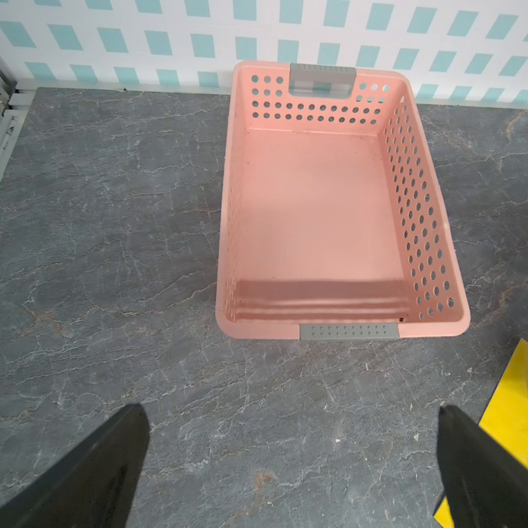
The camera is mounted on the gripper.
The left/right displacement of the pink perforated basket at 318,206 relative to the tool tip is 4.0 cm to the right.
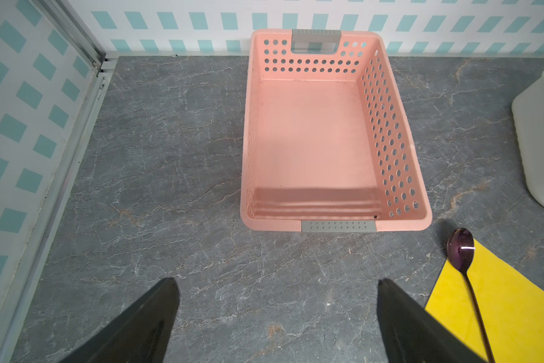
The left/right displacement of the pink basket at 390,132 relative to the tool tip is 17.0 cm to the right.
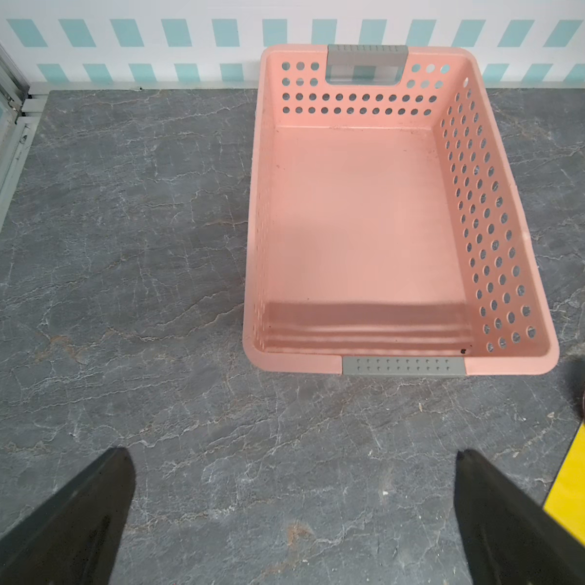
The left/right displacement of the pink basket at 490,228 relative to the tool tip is 17.8 cm to the right.
